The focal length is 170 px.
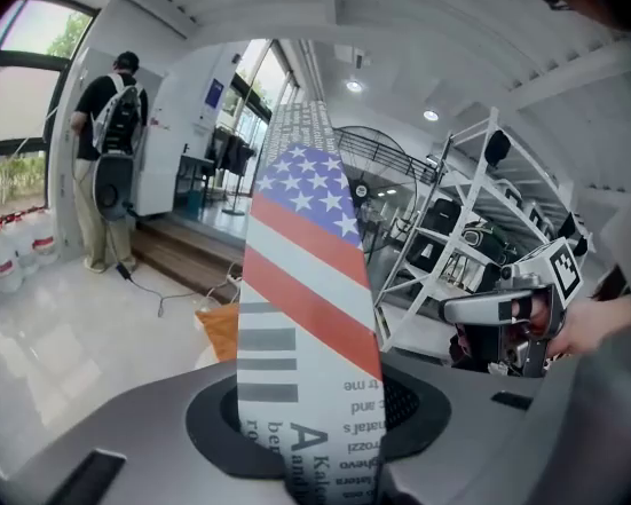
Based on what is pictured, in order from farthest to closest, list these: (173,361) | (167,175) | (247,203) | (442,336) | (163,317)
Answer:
(247,203) → (167,175) → (442,336) → (163,317) → (173,361)

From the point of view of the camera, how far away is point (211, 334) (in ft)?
1.753

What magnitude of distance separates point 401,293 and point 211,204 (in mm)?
3344

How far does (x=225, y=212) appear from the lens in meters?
2.654

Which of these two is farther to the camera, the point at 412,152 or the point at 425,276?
the point at 412,152

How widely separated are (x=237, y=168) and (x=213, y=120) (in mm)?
1007

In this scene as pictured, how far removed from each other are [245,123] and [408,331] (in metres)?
5.271

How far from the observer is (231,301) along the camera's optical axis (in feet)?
3.739

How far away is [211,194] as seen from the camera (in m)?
3.040

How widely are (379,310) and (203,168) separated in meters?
3.498

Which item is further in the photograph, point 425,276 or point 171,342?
point 425,276

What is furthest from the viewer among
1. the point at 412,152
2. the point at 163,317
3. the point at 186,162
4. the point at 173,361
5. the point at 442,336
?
the point at 412,152

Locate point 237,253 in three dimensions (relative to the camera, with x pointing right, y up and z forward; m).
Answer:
(-0.777, -0.006, 1.643)

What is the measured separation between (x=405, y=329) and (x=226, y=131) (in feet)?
13.383

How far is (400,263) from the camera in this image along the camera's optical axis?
156.5 cm

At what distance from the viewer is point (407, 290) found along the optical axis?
6.373ft

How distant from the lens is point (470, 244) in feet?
3.430

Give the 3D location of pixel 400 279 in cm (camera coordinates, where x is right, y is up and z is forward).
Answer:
(112.6, -35.8, 212.9)

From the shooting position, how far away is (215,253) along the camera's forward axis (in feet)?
4.942

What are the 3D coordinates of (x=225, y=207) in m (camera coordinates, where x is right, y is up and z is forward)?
(-1.619, 0.816, 2.875)

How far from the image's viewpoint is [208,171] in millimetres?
2566

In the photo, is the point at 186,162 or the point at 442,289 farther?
the point at 186,162

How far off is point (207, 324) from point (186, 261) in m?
1.152
